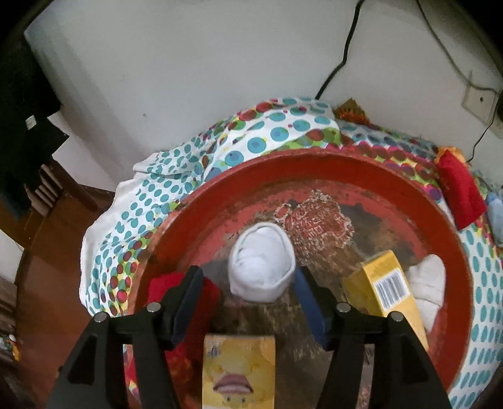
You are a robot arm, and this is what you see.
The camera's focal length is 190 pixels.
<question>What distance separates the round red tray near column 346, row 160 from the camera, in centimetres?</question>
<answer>18.3 centimetres.</answer>
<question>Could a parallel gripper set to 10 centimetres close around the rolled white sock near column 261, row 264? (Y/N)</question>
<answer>Y.</answer>
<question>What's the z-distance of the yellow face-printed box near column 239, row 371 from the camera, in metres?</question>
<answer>0.100 metres.</answer>
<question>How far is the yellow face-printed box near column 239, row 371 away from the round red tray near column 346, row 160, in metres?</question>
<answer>0.215 metres.</answer>
